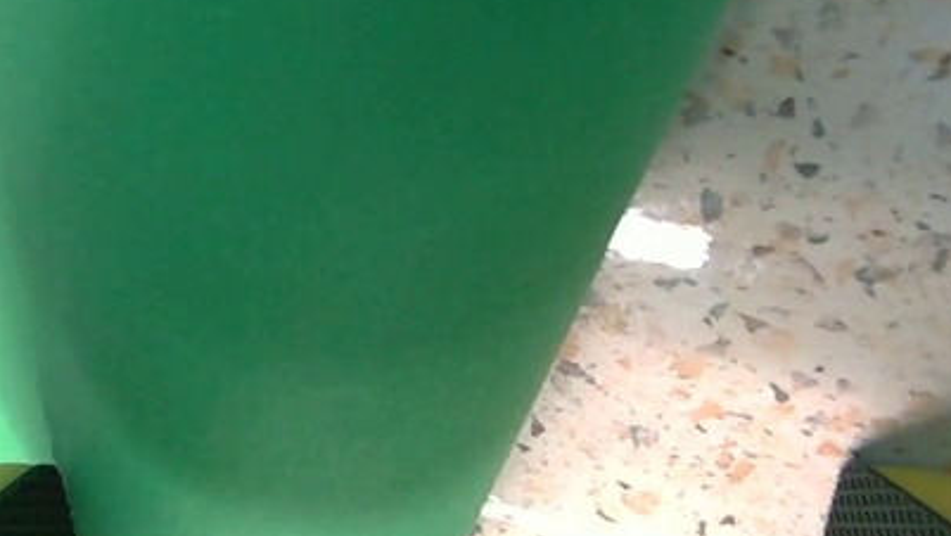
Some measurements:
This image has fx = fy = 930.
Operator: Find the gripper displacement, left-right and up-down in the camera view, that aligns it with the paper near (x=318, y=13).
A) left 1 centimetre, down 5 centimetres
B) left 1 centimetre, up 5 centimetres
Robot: B
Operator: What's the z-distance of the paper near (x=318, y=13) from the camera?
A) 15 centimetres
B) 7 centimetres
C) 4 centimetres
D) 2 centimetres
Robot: B
